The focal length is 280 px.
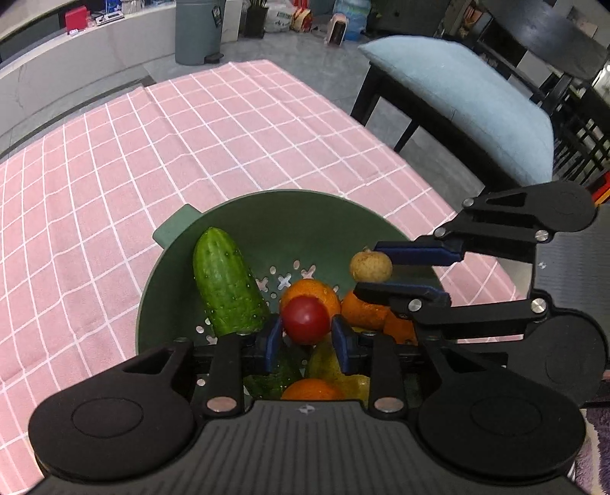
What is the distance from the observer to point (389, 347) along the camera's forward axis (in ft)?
0.312

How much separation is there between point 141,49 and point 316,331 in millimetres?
1701

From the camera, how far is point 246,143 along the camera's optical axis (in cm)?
32.7

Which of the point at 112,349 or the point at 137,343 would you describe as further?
the point at 112,349

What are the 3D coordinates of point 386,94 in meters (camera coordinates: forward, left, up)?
(0.549, -0.172, 0.350)

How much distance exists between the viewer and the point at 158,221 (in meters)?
0.247

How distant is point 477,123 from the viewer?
39.6 centimetres

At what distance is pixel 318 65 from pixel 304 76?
213 mm

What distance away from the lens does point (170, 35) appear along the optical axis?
3.546 feet

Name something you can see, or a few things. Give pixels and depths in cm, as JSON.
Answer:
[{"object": "blue cushion", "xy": [458, 95], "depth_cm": 40.2}, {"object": "green colander", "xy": [290, 194], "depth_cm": 19.4}, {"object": "pink checked tablecloth", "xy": [191, 133], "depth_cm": 31.6}, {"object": "small tan round fruit", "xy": [371, 265], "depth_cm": 17.1}, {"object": "red tomato", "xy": [307, 318], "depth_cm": 14.8}, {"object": "cucumber", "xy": [229, 286], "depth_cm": 15.9}]

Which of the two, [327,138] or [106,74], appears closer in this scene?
[327,138]

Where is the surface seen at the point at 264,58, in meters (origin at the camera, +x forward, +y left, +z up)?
(1.347, 0.260, 1.115)

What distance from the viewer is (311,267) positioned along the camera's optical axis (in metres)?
0.248

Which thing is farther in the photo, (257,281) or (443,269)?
(443,269)

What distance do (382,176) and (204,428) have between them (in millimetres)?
356

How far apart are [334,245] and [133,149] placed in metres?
0.272

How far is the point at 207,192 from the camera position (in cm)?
27.6

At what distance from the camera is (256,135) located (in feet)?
1.109
